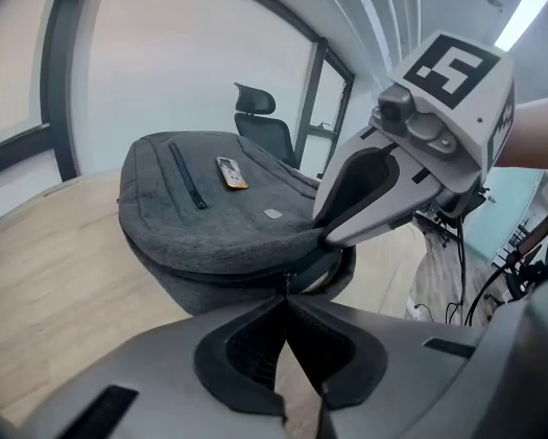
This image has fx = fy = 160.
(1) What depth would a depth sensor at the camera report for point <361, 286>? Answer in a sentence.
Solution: Point <361, 286> sits about 170 mm away.
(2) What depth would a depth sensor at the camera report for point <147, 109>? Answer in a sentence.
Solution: Point <147, 109> sits about 533 mm away.
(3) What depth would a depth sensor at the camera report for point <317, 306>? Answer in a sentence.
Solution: Point <317, 306> sits about 86 mm away.
